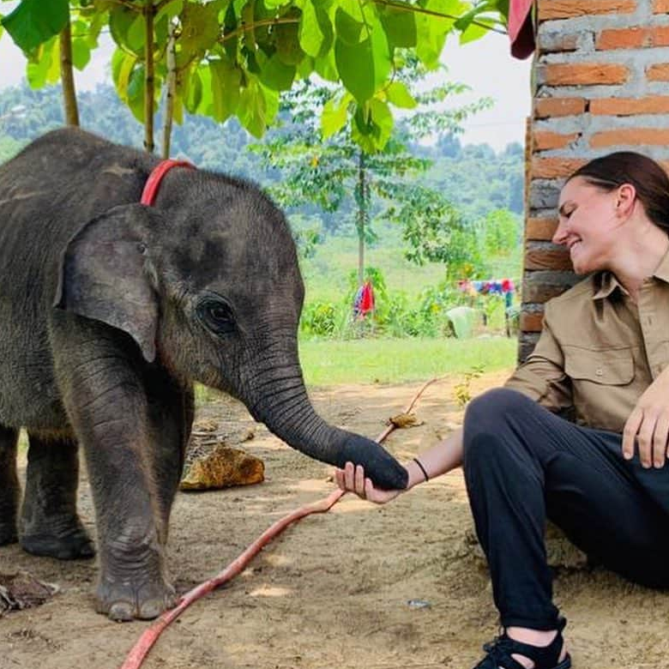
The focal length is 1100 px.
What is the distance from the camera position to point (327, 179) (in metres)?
22.2

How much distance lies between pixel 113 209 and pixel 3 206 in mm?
903

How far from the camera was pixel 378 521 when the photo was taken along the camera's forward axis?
5270 mm

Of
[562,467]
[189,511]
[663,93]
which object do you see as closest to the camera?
[562,467]

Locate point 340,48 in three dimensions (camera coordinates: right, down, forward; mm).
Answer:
(30, -1369, 5311)

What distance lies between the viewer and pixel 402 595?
4.02 m

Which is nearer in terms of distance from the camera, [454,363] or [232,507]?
[232,507]

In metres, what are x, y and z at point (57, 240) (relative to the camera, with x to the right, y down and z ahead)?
(-1.06, -0.36, 4.22)

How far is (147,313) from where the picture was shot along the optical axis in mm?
3908

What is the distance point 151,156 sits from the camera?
4361 mm

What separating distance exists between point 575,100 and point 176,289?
1.53 metres

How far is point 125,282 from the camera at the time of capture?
388 centimetres

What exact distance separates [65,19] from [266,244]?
61.1 inches

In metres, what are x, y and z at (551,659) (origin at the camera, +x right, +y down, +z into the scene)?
(0.60, 0.90, 3.07)

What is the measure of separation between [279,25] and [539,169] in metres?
2.58

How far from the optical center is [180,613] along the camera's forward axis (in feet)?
12.8

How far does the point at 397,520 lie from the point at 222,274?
192 cm

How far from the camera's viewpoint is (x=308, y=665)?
11.0ft

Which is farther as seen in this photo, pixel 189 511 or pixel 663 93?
pixel 189 511

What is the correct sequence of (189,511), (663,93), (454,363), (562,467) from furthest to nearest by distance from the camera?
1. (454,363)
2. (189,511)
3. (663,93)
4. (562,467)

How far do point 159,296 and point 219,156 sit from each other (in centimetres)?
6448

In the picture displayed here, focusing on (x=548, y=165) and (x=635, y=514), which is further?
(x=548, y=165)

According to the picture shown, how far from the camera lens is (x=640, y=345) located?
3.35 metres
